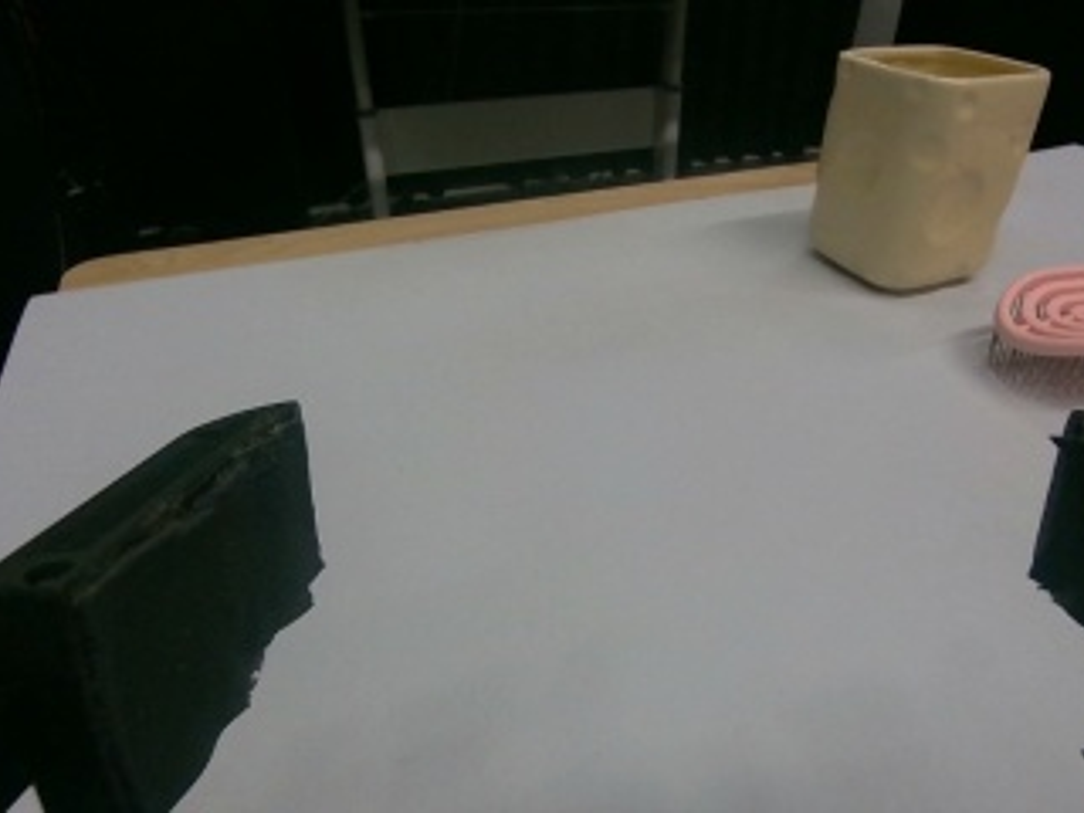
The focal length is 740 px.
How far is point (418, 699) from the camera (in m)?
0.19
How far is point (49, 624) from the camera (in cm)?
5.7
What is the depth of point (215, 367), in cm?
32.4
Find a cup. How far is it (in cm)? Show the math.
Location: (933, 116)
Edge pixels: (821, 146), (1013, 187)
Span in pixels = √((1013 - 821)² + (187 - 146)²) = 196 px
Actual span ≈ 10.0 cm
Distance from the camera = focal length · actual span / span in pixels = 740 · 10.0 / 196 = 37.8 cm
